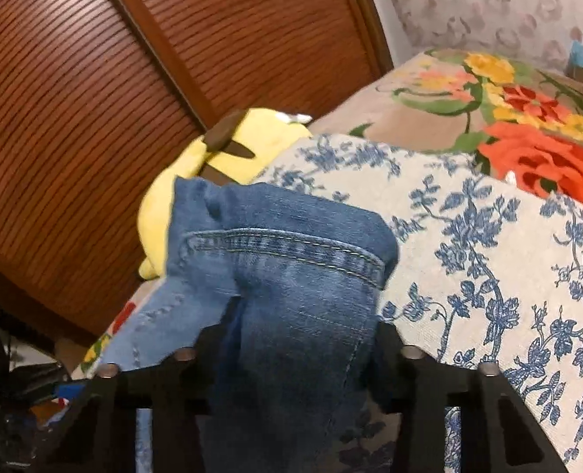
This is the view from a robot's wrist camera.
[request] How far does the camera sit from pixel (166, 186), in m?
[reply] Roughly 0.424 m
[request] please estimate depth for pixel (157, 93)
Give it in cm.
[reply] Roughly 53.2 cm
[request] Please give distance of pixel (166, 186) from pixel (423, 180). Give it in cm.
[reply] Roughly 40.2 cm
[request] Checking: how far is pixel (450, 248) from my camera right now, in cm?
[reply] Roughly 13.3 cm
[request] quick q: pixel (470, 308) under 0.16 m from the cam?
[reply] Yep
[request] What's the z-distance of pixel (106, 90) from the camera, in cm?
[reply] Roughly 44.5 cm
